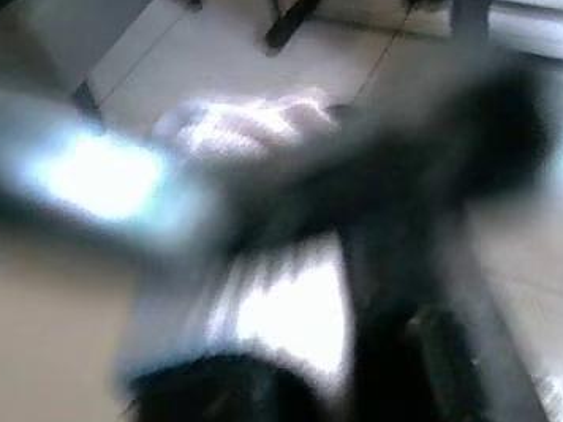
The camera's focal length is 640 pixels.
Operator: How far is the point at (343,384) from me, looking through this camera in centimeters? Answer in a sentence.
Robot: The point at (343,384) is at a depth of 9.2 centimeters.
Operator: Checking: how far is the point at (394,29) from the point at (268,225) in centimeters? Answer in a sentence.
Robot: A straight line from the point at (394,29) to the point at (268,225) would be 120.8 centimeters long.
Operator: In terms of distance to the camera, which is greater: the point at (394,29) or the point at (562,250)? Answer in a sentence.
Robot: Of the point at (394,29) and the point at (562,250), the one farther from the camera is the point at (394,29).
